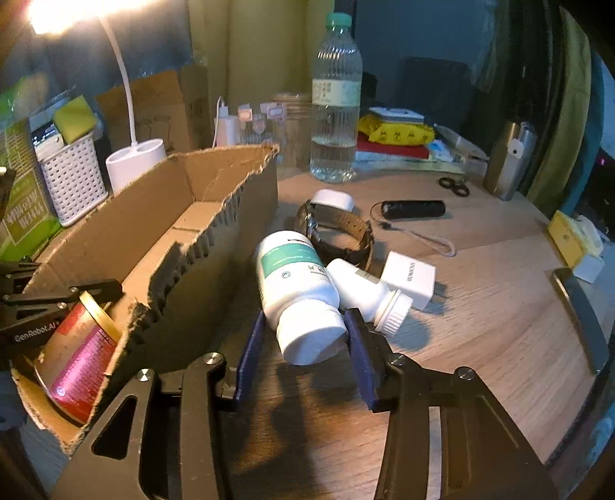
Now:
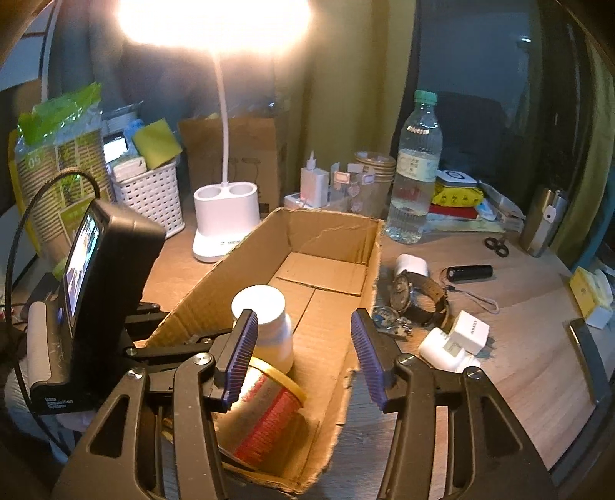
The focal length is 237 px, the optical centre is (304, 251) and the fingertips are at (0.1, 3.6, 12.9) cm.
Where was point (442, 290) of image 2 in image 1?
[365, 224]
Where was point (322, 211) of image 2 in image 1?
[215, 149]
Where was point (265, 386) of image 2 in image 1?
[81, 320]
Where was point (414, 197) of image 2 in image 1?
[334, 127]
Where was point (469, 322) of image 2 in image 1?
[402, 264]
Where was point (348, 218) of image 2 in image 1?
[240, 151]
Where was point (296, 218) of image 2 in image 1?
[192, 162]
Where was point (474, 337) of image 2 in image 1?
[414, 284]
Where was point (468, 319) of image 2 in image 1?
[401, 261]
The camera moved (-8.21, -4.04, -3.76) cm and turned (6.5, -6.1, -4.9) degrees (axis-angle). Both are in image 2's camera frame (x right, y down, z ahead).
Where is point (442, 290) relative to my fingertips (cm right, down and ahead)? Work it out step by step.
Same point in image 1: (365, 224)
Lens distortion: too large to triangulate
Estimated depth ≈ 23.7 cm
Right of the camera ≈ 15.9 cm
Down from the camera ≈ 4.5 cm
Offset = (right, down, depth) − fingertips = (15.9, 4.5, 23.7) − (0.1, 3.6, 12.9) = (15.8, 0.9, 10.8) cm
Would closing now pinch that exact spot? no
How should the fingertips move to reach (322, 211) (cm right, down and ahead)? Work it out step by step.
Same point in image 1: (215, 149)
Lens distortion: too large to triangulate
Estimated depth ≈ 27.7 cm
Right of the camera = (x − centre x) × depth / focal length = (322 − 304) × 27.7 / 237 = 2.1 cm
Down from the camera = (y − centre y) × depth / focal length = (211 − 251) × 27.7 / 237 = -4.7 cm
Offset = (right, down, depth) − fingertips = (2.1, -4.7, 27.7) − (0.1, 3.6, 12.9) = (2.0, -8.3, 14.8) cm
Would closing now pinch that exact spot? no
